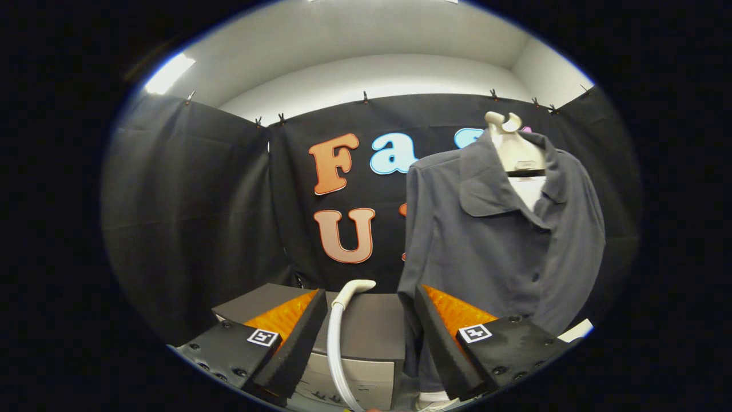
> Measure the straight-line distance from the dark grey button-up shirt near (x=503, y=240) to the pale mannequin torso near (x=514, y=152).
Approximately 18 cm
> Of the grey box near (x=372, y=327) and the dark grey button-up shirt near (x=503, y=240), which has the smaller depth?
The dark grey button-up shirt
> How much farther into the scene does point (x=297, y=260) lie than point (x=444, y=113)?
Approximately 19 cm
